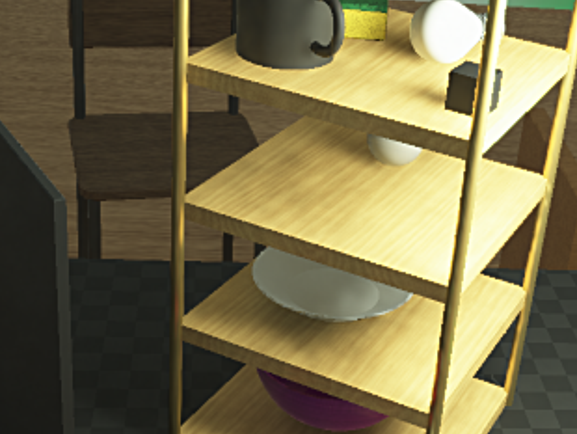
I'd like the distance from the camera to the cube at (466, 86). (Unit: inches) 37.0
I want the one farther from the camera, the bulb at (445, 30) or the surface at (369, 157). surface at (369, 157)
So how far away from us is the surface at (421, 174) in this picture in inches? 45.5
